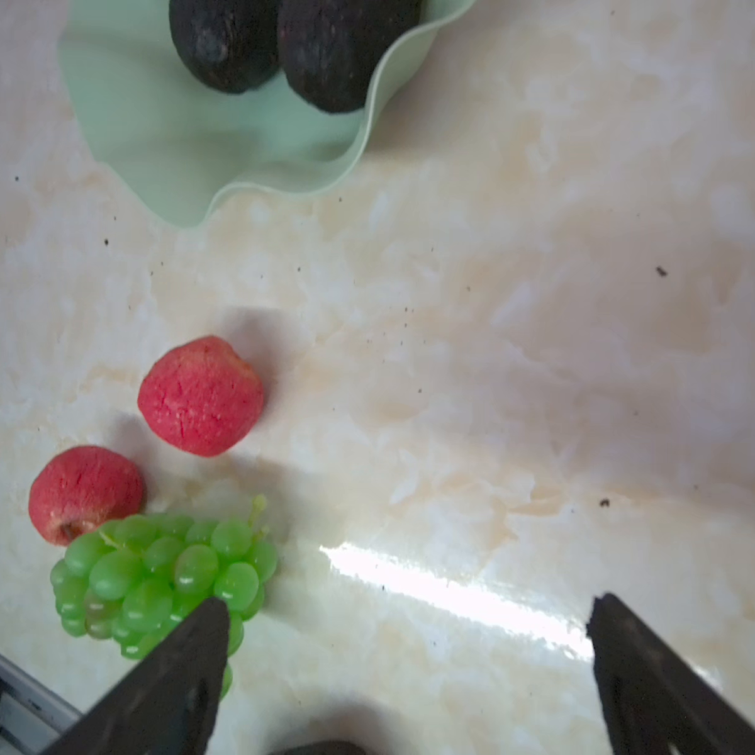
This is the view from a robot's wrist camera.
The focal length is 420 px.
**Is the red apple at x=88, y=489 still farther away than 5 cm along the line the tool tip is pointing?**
yes

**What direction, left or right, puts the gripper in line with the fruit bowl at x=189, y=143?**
Going by the photo, left.

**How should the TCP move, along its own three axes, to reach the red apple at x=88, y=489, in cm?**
The gripper should go 17.0 cm left, 6.7 cm down and 12.0 cm forward.

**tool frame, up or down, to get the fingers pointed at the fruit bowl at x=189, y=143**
You'd move up.

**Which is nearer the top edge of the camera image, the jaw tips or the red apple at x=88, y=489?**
The red apple at x=88, y=489 is closer to the top edge than the jaw tips.

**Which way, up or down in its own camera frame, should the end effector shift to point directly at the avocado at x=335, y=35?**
Up, in the image.

